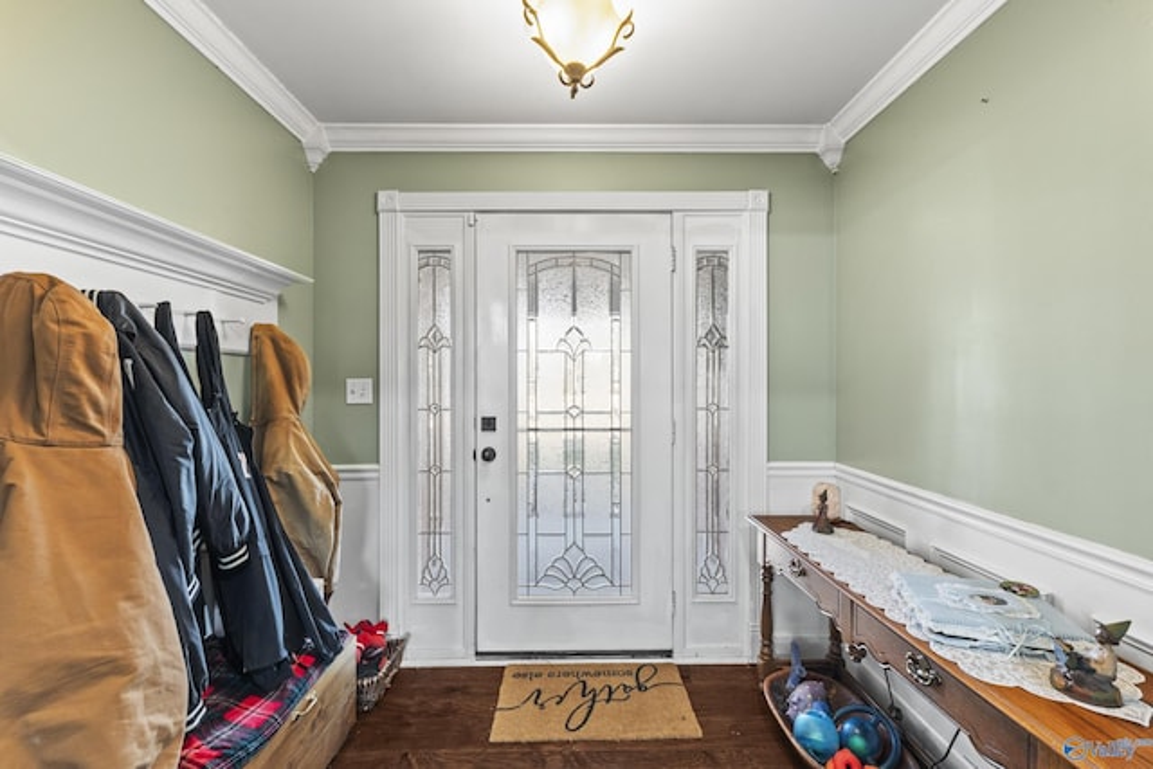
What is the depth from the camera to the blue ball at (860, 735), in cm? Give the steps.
Opposite edges: (863, 714), (863, 763)
True span across the line of sight ~ 15.8 cm
Apparent span = 763 - 714 = 49 px
Focal length ~ 540 px
Distance = focal length * true span / apparent span = 540 * 15.8 / 49 = 174.1 cm
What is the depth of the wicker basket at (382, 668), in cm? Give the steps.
Opposite edges: (403, 635), (360, 712)
True span across the line of sight ~ 34.8 cm
Apparent span = sqrt((403 - 360)**2 + (712 - 635)**2) = 88 px
Distance = focal length * true span / apparent span = 540 * 34.8 / 88 = 213.5 cm
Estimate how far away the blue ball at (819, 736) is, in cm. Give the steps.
Opposite edges: (797, 716), (837, 751)
True span across the line of sight ~ 17.6 cm
Apparent span = sqrt((837 - 797)**2 + (751 - 716)**2) = 53 px
Distance = focal length * true span / apparent span = 540 * 17.6 / 53 = 179.3 cm
